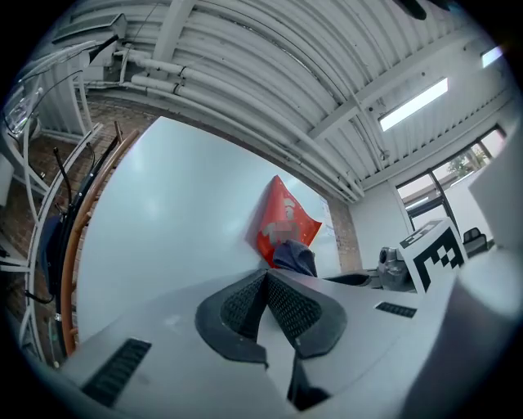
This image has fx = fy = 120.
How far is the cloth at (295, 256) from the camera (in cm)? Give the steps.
Physical size ≈ 5.1 cm
Edge pixels: (273, 250), (314, 261)
Size in the image = √((314 − 273)² + (261 − 250)²) = 42 px
Distance from the camera = focal length × physical size / size in the image = 120 × 5.1 / 42 = 14.6 cm
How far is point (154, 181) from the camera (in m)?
0.120
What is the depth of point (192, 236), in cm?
12.8
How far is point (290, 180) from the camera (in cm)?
29.2
